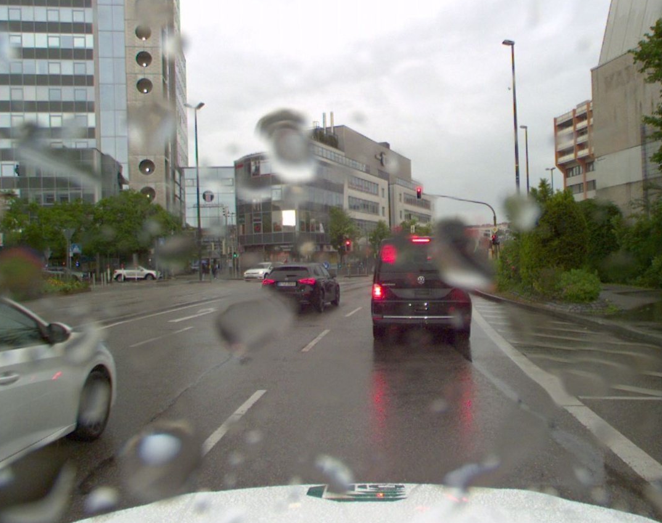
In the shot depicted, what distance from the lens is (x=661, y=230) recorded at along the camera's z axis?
72.5 ft

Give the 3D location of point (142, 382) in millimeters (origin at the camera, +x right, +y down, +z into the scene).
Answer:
(-2393, 1521, 7708)

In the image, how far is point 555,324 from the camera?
44.3ft

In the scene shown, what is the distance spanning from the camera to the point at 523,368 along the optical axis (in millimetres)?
8242

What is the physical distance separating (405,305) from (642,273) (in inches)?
668

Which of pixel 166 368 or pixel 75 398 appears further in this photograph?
pixel 166 368

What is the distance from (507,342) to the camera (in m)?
10.7

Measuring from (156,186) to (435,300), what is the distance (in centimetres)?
7270

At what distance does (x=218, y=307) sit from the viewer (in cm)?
1977

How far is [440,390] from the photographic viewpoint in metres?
10.5

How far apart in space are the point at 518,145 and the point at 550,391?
2615 centimetres

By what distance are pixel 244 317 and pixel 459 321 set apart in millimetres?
7106

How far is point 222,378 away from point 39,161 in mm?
78523

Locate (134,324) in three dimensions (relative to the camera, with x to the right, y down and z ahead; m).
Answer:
(-4.80, 1.52, 14.81)

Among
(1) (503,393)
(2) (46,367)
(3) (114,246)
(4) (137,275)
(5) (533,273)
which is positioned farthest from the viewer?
(3) (114,246)

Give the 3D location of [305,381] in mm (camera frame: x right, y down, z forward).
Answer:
(-317, 1525, 7765)

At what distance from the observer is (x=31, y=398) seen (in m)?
4.31

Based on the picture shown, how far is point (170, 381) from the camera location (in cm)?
780

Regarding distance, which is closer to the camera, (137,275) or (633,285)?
(633,285)

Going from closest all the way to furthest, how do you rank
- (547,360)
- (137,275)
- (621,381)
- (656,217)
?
(621,381) → (547,360) → (656,217) → (137,275)

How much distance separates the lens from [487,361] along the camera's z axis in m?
8.77

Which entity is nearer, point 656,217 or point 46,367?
point 46,367

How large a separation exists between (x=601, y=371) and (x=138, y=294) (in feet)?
80.8
